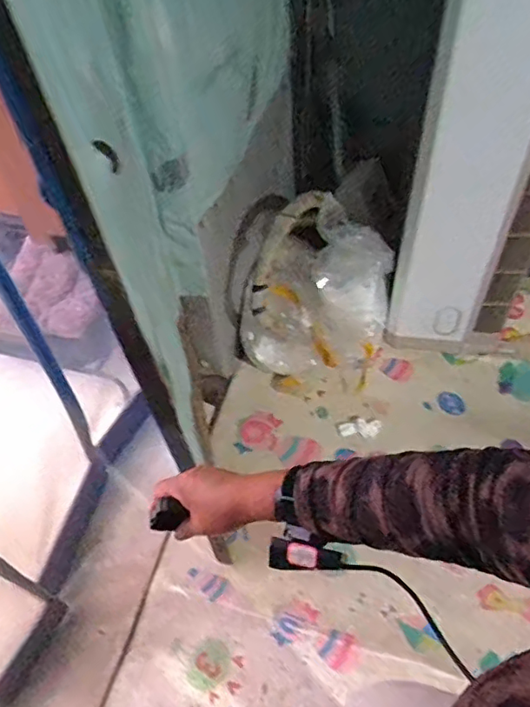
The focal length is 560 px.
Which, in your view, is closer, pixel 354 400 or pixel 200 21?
pixel 200 21

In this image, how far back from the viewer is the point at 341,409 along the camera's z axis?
1779mm

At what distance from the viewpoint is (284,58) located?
163.0 centimetres

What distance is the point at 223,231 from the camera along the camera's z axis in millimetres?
1493

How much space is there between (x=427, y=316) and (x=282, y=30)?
91.6 centimetres

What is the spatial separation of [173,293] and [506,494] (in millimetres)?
1242

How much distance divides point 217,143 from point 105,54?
354 millimetres

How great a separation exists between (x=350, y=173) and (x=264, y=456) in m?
1.035

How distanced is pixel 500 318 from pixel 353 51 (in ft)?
3.044

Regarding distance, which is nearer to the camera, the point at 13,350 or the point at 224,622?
the point at 224,622

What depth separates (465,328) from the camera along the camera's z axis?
1799 mm

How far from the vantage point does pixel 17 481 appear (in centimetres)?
136.4

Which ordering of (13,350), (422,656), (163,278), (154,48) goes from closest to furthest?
(154,48)
(422,656)
(163,278)
(13,350)

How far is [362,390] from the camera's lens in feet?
5.923

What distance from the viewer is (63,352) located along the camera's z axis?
5.697 ft

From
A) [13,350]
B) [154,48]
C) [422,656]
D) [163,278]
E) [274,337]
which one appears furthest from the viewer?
[13,350]

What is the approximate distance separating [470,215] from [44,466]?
50.63 inches

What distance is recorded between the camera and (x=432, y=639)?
130.9 centimetres

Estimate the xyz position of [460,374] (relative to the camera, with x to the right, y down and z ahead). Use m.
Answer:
(0.628, 0.070, 1.843)

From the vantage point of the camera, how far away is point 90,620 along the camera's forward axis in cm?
137.7

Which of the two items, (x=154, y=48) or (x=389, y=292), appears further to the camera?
(x=389, y=292)

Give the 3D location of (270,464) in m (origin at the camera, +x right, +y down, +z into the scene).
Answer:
(0.017, 0.342, 1.711)

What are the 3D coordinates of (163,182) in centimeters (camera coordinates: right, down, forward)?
(-22.6, -38.0, 126.8)
